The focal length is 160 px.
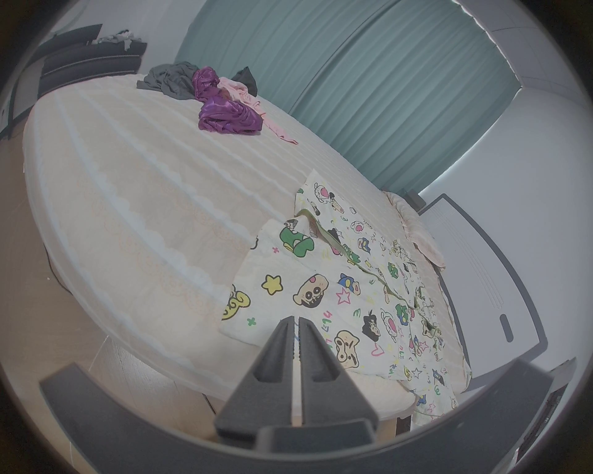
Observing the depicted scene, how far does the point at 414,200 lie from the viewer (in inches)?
54.88

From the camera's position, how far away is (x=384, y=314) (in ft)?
0.830

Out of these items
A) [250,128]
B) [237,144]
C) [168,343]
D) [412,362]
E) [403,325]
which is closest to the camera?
[168,343]

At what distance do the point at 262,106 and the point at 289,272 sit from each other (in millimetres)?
1030

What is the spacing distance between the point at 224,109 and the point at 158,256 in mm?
387

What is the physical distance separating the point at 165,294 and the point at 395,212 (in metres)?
1.277

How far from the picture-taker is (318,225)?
0.892ft

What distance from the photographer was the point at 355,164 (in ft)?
4.906

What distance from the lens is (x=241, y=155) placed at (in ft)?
1.001

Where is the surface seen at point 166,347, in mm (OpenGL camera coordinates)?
(-106, -92, -91)

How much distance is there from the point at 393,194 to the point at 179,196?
1.511m

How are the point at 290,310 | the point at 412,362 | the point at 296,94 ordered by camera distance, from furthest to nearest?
the point at 296,94
the point at 412,362
the point at 290,310

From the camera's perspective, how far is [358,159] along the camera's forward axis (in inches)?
57.60

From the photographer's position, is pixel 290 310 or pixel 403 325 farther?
pixel 403 325

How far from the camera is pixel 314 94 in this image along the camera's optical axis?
1151 millimetres

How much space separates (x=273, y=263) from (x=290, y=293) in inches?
1.56

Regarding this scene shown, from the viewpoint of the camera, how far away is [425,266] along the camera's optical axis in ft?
2.406

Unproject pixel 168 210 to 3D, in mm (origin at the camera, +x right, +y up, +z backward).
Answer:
(-139, 28, -145)

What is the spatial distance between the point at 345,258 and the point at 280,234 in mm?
135

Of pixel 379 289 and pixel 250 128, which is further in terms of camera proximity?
pixel 250 128

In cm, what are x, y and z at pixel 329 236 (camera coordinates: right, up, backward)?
(5.9, -0.1, -27.9)

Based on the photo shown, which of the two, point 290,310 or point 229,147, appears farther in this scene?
point 229,147

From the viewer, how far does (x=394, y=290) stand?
0.331m
